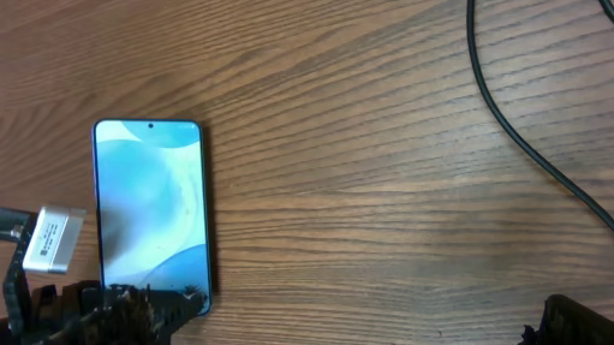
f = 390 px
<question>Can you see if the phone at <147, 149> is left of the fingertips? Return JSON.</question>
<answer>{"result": true}</answer>
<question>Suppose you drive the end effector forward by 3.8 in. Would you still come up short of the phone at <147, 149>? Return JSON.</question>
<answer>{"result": true}</answer>
